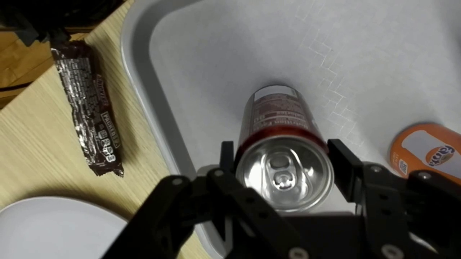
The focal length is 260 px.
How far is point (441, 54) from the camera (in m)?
0.218
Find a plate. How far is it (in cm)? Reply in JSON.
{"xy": [56, 227], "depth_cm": 32.2}
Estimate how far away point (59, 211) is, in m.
0.313
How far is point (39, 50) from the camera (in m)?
1.034
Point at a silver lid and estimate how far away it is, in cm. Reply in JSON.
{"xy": [283, 167], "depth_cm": 14.6}
